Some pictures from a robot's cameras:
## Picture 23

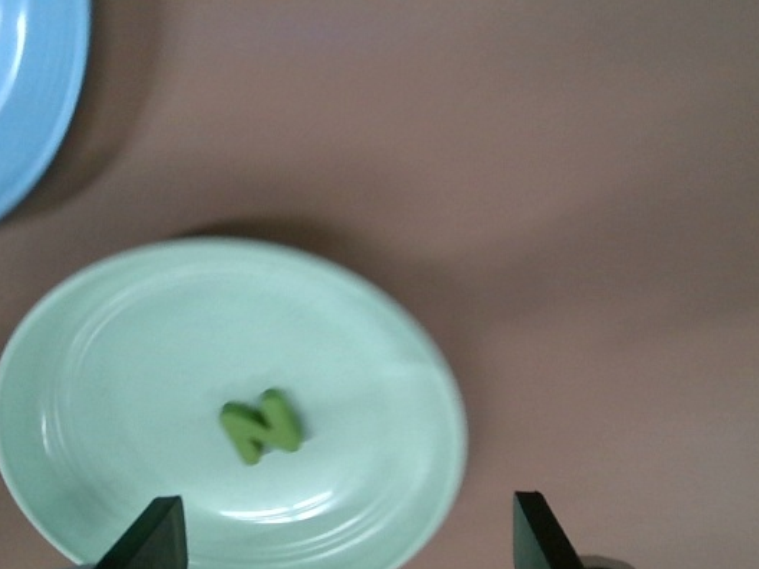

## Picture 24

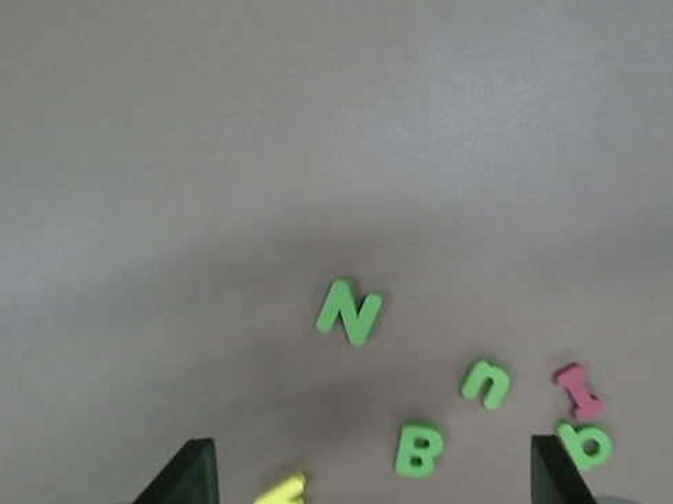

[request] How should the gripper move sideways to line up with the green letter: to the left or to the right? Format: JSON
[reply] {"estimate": "right"}
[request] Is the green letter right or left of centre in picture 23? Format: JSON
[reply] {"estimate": "left"}
